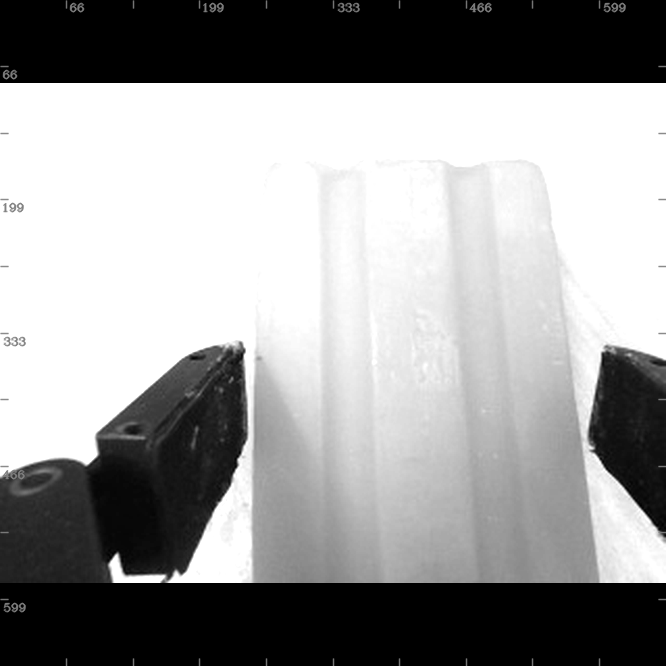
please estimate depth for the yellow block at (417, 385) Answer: Roughly 10.0 centimeters
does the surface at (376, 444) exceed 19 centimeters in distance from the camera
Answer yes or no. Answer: No
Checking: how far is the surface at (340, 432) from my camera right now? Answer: Roughly 10.0 centimeters
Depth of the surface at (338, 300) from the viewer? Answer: Roughly 10.6 centimeters
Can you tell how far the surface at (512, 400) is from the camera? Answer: Roughly 9.9 centimeters
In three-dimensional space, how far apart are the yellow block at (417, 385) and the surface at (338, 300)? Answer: Roughly 2.7 centimeters
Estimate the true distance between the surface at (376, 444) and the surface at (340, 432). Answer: Roughly 0.8 centimeters
